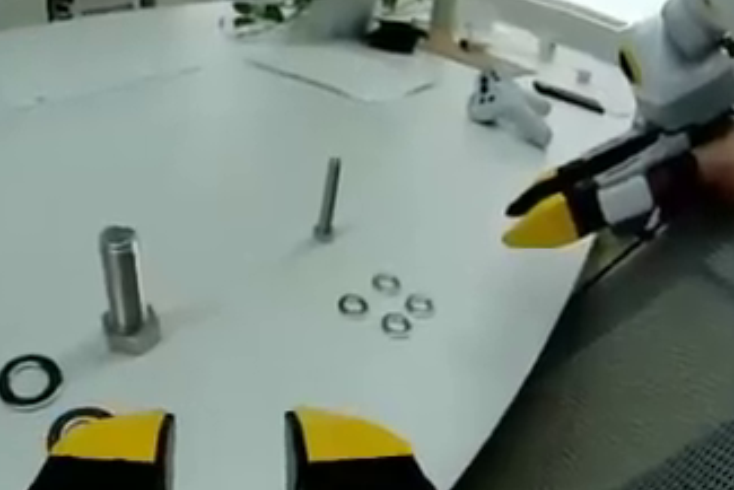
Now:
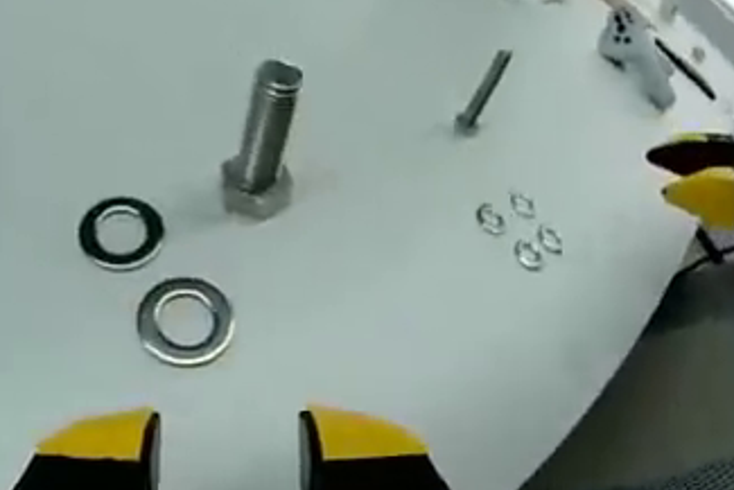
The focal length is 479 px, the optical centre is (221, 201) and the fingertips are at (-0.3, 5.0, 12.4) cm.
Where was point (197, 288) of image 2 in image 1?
[91, 415]
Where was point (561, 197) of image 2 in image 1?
[427, 265]
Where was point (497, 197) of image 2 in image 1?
[360, 285]
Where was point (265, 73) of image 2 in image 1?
[106, 237]
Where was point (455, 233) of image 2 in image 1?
[318, 327]
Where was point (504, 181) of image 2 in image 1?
[367, 269]
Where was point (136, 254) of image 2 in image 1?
[42, 395]
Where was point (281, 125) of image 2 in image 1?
[130, 276]
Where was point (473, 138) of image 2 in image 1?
[333, 242]
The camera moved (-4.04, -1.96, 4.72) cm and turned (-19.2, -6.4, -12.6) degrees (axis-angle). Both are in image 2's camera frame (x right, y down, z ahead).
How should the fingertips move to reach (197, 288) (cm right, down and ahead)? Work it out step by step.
In image 1: (91, 415)
Lens distortion: too large to triangulate
Estimated depth ~ 18.8 cm
Right of the camera = (x - centre x) * depth / focal length = (197 - 221) * 18.8 / 479 = -0.9 cm
Down from the camera = (y - centre y) * depth / focal length = (288 - 201) * 18.8 / 479 = 3.4 cm
From the fingertips = (right, down, depth) - fingertips = (-0.9, 3.4, 18.8) - (-0.3, 5.0, 12.4) = (-0.6, -1.6, 6.4) cm
Between the fingers? no
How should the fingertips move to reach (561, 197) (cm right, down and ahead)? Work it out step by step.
In image 1: (427, 265)
Lens distortion: too large to triangulate
Estimated depth ~ 25.4 cm
Right of the camera ~ 22.1 cm
Down from the camera ~ -0.2 cm
From the fingertips = (right, down, depth) - fingertips = (22.1, -0.2, 25.4) - (-0.3, 5.0, 12.4) = (22.4, -5.2, 13.0) cm
Between the fingers? no
